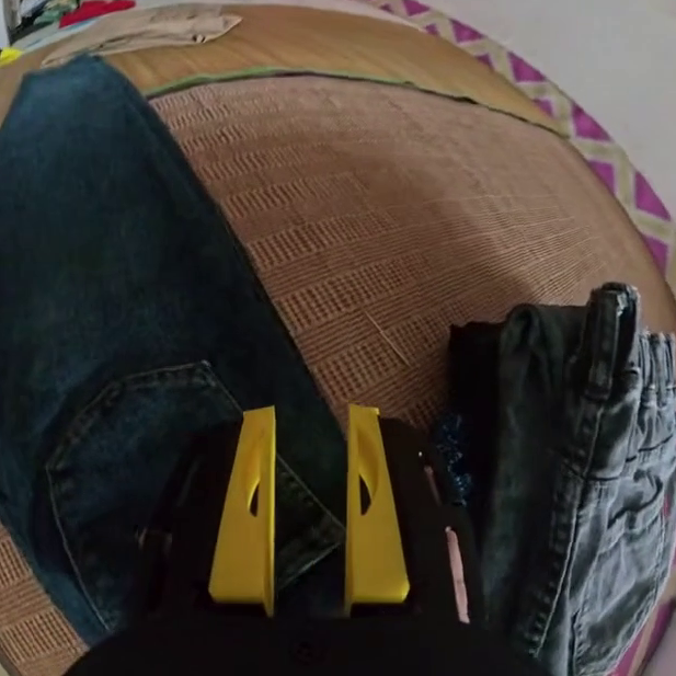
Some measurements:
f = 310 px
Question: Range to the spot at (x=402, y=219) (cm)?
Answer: approx. 35.3 cm

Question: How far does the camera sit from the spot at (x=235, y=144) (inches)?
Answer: approx. 12.8 in

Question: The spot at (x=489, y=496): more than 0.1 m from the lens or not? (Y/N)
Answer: Y

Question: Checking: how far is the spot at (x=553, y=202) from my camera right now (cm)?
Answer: approx. 58.3 cm

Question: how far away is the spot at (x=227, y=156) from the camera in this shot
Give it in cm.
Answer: approx. 31.2 cm

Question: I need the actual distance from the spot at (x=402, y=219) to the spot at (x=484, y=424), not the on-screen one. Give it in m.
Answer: approx. 0.248 m

